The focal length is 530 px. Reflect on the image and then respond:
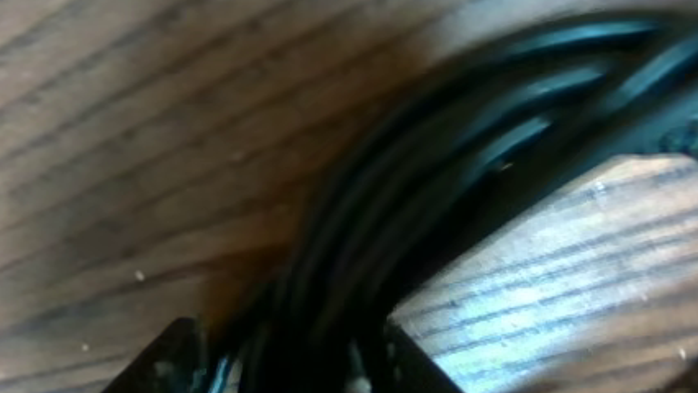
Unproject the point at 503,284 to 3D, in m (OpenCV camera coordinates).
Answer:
(0.026, 0.015, 0.096)

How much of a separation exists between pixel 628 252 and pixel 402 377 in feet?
0.154

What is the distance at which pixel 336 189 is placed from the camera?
0.086 m

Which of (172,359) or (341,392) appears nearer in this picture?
(172,359)

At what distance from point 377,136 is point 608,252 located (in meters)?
0.044

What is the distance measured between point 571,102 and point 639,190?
0.021 meters

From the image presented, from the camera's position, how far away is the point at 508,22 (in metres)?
0.081

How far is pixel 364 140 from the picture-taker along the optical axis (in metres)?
0.085

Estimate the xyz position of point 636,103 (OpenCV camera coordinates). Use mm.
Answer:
(41, -14, 80)

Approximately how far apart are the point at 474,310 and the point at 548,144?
0.032 metres

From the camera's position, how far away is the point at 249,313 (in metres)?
0.094

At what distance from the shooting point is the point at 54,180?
8.7 cm

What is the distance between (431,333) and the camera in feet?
0.324

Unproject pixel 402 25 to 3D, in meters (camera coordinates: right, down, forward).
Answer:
(0.008, -0.026, 0.080)

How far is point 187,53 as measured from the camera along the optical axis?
0.080 m

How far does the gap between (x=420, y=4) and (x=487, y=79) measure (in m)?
0.015

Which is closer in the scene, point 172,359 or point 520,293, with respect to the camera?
point 172,359

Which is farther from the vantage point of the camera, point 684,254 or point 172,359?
point 684,254

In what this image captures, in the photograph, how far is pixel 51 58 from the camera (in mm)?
80

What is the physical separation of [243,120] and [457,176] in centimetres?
3.5

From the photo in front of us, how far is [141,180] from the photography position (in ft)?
0.286
